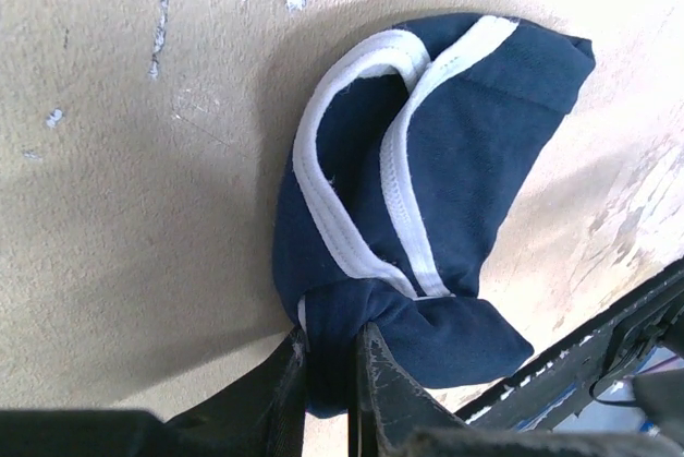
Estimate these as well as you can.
**Question:** Relative to my fingertips, how far to the side is the navy cloth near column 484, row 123?
**Answer:** 43 mm right

**Question:** Would the hand remain short of the navy cloth following a 20 mm forward move along its axis?
**Answer:** Yes

